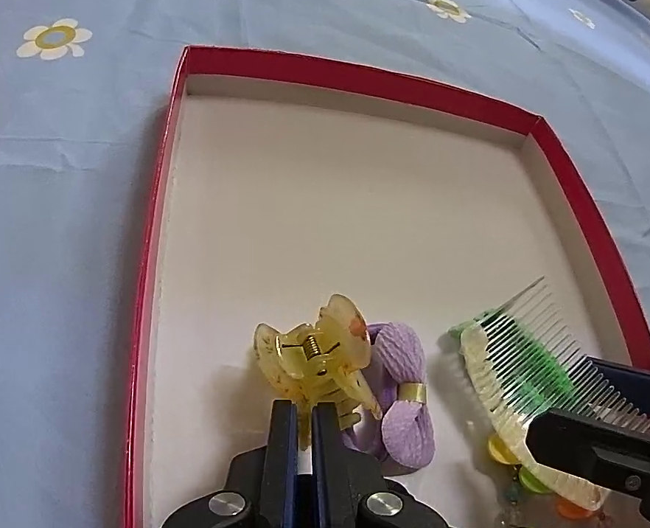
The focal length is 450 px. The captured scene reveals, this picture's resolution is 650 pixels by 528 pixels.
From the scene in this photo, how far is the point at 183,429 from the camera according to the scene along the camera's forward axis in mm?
127

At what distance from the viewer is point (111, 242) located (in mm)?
154

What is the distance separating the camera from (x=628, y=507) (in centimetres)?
14.8

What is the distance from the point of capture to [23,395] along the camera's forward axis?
11.5 centimetres

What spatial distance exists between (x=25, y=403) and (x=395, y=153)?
7.66 inches

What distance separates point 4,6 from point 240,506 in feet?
1.105

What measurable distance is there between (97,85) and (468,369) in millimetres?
212

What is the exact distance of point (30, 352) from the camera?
0.405 ft

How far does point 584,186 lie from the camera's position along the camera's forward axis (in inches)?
8.64

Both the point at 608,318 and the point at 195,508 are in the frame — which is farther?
the point at 608,318

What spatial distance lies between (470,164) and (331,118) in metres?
0.080

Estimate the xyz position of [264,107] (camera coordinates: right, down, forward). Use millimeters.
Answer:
(-29, -78, 216)

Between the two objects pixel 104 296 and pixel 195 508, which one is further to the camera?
pixel 104 296

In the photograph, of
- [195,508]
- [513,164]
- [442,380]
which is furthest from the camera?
[513,164]

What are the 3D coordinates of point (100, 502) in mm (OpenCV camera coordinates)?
(-65, 68, 107)

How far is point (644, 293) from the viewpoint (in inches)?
9.18

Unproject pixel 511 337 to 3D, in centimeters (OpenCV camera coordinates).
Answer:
(7.3, 2.8, 16.6)

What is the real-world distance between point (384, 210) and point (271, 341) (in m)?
0.096

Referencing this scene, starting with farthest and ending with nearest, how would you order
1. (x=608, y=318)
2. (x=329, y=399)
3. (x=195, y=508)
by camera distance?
(x=608, y=318), (x=329, y=399), (x=195, y=508)

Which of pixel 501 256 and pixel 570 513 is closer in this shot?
pixel 570 513

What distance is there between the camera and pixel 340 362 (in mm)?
125

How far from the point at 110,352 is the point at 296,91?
15.7 cm

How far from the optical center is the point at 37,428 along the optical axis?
0.112 meters
